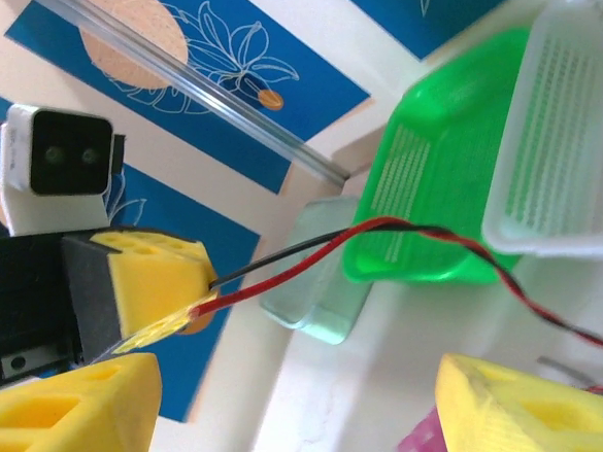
Q1. Estimate the distance between the camera and the spot at pixel <301, 298>. Roughly is fine.
A1. 70 cm

Q2. At what distance from the camera does the spot at pixel <42, 82> appear? Roughly is fine.
A2. 75 cm

Q3. how far between the spot at pixel <42, 82> and the spot at pixel <367, 380>
Roughly is fine.
A3. 79 cm

Q4. What is the direct line distance between the spot at pixel <301, 298> and the spot at pixel <591, 129>? Roughly is fine.
A4. 47 cm

